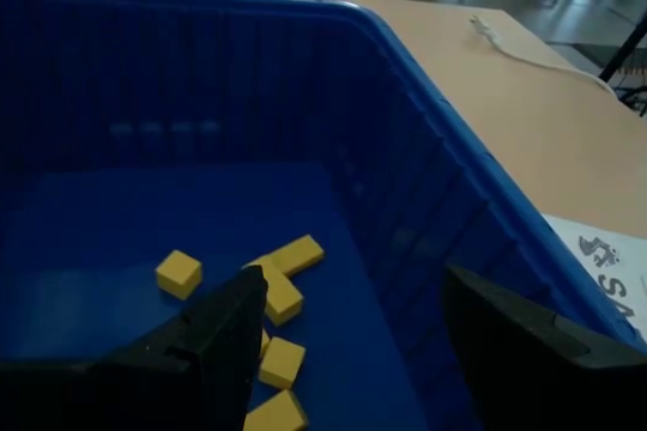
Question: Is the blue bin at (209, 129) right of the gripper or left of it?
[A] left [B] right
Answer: A

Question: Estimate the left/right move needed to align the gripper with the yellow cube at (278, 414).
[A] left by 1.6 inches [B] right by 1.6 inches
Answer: A

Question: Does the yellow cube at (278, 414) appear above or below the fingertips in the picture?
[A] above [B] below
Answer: B

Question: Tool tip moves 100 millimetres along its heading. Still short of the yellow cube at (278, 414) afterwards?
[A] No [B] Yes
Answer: B

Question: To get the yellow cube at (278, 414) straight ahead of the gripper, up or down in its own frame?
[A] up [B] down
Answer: B

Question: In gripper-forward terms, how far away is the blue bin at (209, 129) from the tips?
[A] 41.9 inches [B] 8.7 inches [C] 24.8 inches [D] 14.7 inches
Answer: D

